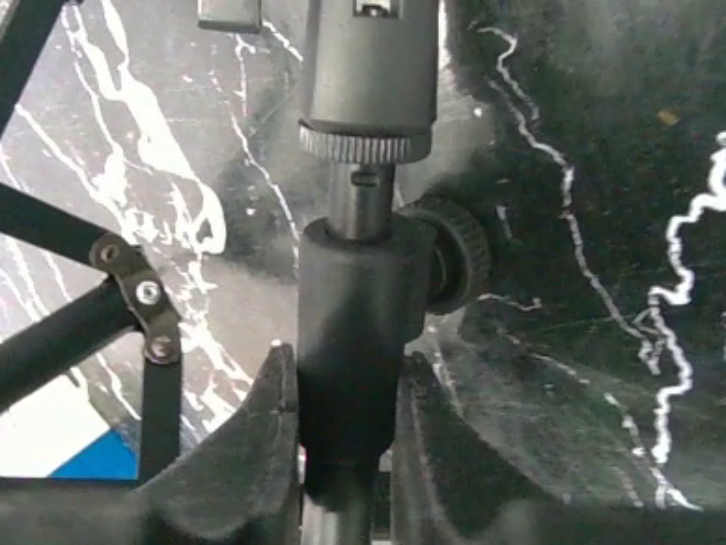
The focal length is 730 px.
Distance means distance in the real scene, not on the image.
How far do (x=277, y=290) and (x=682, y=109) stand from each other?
0.108 metres

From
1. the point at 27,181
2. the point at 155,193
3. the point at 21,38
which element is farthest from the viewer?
the point at 27,181

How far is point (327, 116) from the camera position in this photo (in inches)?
3.92

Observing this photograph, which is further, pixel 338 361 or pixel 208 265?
pixel 208 265

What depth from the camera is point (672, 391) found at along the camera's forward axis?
0.128 metres

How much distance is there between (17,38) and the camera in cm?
14.9

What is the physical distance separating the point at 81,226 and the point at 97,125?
4.3 centimetres

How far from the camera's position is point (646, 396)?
0.132 meters

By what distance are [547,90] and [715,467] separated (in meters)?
0.073

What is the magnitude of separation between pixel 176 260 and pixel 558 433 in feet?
0.379

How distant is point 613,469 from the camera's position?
0.145m

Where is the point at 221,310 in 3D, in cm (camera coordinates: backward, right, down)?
(-20.5, -4.0, 1.1)

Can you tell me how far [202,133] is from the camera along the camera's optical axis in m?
0.174

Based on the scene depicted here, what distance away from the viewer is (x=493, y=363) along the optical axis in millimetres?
151

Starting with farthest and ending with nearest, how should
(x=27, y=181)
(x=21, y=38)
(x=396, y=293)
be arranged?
(x=27, y=181) → (x=21, y=38) → (x=396, y=293)

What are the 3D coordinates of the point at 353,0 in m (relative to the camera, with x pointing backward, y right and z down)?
(-0.096, -0.001, -0.036)

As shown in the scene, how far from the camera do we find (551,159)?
0.121 metres

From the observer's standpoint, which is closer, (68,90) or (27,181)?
(68,90)

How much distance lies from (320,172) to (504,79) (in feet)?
0.163

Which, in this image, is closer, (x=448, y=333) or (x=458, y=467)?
(x=458, y=467)

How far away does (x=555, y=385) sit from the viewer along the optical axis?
5.67 inches

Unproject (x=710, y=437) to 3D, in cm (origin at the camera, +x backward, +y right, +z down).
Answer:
(-12.8, 6.1, 2.9)

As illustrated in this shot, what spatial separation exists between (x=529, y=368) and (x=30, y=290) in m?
0.213
